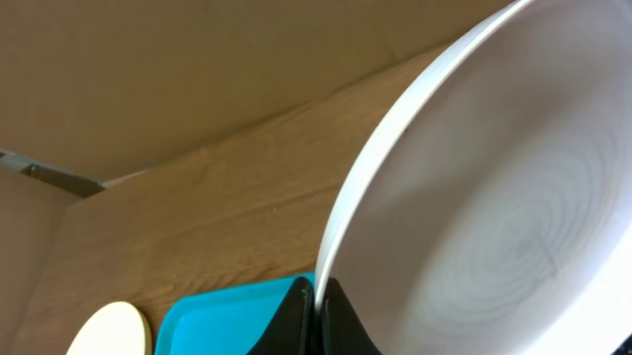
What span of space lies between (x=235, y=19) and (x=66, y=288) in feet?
2.074

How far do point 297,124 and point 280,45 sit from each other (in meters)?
0.126

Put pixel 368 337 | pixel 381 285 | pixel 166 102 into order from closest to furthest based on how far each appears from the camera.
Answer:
pixel 368 337
pixel 381 285
pixel 166 102

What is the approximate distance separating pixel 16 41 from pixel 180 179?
294 millimetres

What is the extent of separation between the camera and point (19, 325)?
0.675 metres

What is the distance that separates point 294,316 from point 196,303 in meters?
0.433

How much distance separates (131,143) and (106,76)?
0.190m

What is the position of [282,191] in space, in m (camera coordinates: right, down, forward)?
(-0.047, 0.019, 0.468)

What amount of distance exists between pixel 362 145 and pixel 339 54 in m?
0.130

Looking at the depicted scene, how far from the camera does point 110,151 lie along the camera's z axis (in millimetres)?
652

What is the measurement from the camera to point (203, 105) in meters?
0.528

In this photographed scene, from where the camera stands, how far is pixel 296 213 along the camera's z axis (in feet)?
1.435

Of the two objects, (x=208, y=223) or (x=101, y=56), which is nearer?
(x=101, y=56)

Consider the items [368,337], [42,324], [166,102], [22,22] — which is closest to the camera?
[368,337]

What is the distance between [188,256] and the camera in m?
0.506

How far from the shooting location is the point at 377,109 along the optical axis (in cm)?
44.5

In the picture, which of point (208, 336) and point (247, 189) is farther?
point (247, 189)

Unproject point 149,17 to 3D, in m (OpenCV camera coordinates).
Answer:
(-0.196, -0.189, 0.382)

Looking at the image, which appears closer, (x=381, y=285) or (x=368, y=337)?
(x=368, y=337)

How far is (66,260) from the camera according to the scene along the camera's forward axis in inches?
27.41

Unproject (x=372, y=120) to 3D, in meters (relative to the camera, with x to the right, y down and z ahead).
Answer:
(0.076, -0.076, 0.441)

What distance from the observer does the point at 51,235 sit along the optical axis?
77.1 cm

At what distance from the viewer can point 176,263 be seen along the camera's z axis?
1.686 feet
